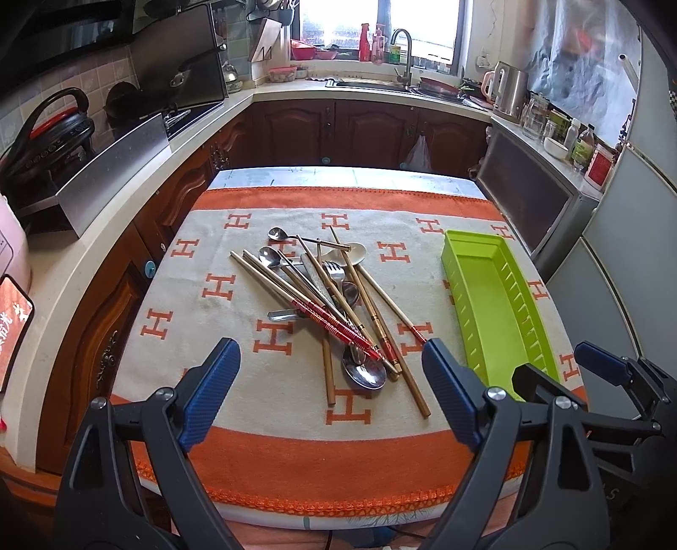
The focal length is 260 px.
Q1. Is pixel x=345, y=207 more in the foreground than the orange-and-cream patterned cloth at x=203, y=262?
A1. no

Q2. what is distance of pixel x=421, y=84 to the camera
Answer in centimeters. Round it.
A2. 105 centimeters

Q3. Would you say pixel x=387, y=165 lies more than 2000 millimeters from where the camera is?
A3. no

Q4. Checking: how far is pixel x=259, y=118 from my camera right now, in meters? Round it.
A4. 0.96 meters

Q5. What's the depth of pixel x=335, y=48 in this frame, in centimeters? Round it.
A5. 115 centimeters

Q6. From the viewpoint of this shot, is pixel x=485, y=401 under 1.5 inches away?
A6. no

